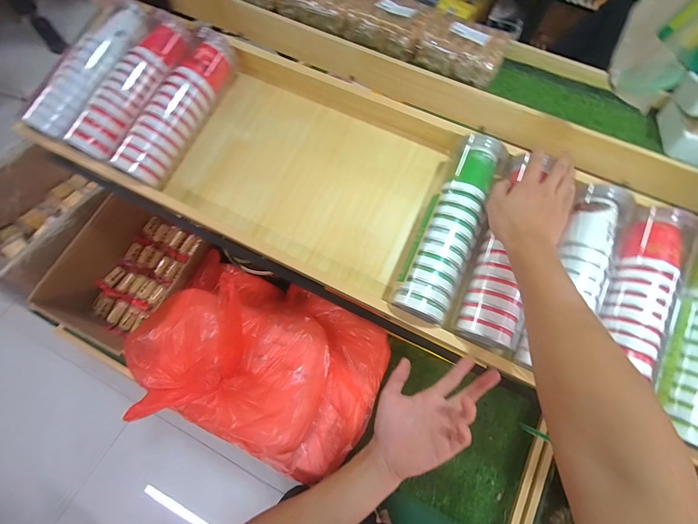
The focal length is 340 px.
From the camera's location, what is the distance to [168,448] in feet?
4.540

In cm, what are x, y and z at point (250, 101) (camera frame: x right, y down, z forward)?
(-18.4, -30.2, 63.1)

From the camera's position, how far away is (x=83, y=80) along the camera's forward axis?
1.929 feet

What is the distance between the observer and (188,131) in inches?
23.00

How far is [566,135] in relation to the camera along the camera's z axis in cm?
58.3

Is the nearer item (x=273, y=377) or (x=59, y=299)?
(x=273, y=377)

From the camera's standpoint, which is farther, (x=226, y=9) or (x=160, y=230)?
(x=160, y=230)

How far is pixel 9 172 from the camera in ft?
2.751

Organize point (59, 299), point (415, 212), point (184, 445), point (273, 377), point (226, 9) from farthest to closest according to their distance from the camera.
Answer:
point (184, 445)
point (59, 299)
point (226, 9)
point (273, 377)
point (415, 212)

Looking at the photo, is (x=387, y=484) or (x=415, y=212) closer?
(x=387, y=484)

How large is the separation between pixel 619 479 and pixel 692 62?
444 mm

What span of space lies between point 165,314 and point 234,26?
0.635 m

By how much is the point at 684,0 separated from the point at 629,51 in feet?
0.230

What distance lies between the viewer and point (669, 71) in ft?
1.233

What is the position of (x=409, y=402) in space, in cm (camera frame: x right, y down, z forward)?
(7.9, 18.3, 43.8)

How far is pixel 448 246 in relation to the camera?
1.588ft

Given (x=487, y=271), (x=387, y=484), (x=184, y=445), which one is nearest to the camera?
(x=387, y=484)

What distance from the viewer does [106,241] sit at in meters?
0.823

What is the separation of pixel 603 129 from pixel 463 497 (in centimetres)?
83.0

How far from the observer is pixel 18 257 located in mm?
754

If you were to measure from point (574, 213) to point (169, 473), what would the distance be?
170.0cm

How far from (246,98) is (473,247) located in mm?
491

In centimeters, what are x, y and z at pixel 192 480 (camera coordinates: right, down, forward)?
(-66.8, 93.2, 143.5)
